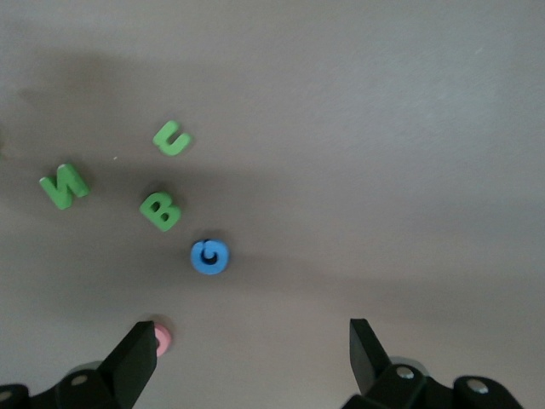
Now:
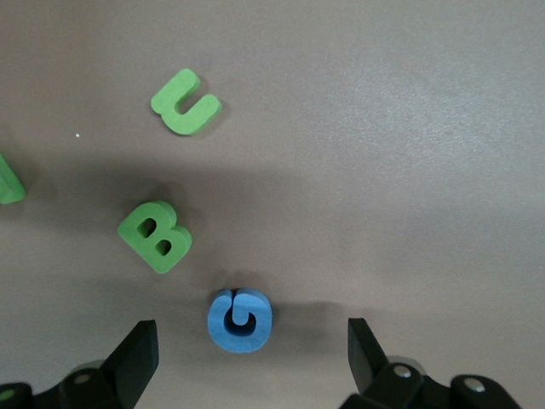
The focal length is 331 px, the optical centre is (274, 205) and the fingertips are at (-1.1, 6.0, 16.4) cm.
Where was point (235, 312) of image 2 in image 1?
[205, 251]
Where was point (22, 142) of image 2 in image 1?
[85, 163]
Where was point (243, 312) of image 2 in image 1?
[210, 251]
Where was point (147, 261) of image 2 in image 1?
[156, 224]
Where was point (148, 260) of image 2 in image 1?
[156, 224]
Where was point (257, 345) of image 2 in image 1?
[218, 270]
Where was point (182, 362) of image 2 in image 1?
[176, 282]
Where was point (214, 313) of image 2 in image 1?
[194, 252]
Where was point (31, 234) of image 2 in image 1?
[92, 213]
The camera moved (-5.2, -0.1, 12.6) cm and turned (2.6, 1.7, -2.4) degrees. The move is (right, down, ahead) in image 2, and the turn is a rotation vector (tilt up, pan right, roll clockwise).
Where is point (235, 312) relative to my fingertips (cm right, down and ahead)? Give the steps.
Same point in image 1: (205, 251)
Lens distortion: small
With the camera's turn undone = (205, 251) rotated by (-2.6, -1.7, 2.4) degrees = (192, 264)
Shift in y = 264 - 312 = -48 px
Pixels from centre = 264 - 205 = 59 px
Depth = (focal length * move down - pixels from centre * move ahead) / shift = (331 * (-0.1) - 59 * 12.6) / (-48) = (-33.1 - 743.4) / (-48) = -776.5 / (-48) = 16.2 cm
Right of the camera = (x - centre x) * depth / focal length = (235 - 274) * 16.2 / 331 = -1.9 cm
Down from the camera = (y - centre y) * depth / focal length = (312 - 205) * 16.2 / 331 = 5.2 cm
Offset = (right, down, depth) - fingertips = (-1.9, 5.2, 16.2) - (-1.1, 6.0, 16.4) = (-0.8, -0.8, -0.2) cm
Between the fingers? yes
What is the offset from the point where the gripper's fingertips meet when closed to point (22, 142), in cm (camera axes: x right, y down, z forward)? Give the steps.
Same point in image 1: (85, 163)
Lens distortion: small
With the camera's turn undone = (85, 163) rotated by (-2.6, -1.7, 2.4) degrees = (74, 169)
Shift in x = 74 - 22 = 52 px
Pixels from centre = 74 - 274 = -200 px
Depth = (focal length * move right - pixels from centre * move ahead) / shift = (331 * (-5.2) - (-200) * 12.6) / 52 = (-1721.2 - (-2520)) / 52 = 798.8 / 52 = 15.4 cm
Right of the camera ~ -11.9 cm
Down from the camera ~ -3.0 cm
Offset = (right, down, depth) - fingertips = (-11.9, -3.0, 15.4) - (-1.1, 6.0, 16.4) = (-10.8, -9.0, -1.0) cm
Between the fingers? no
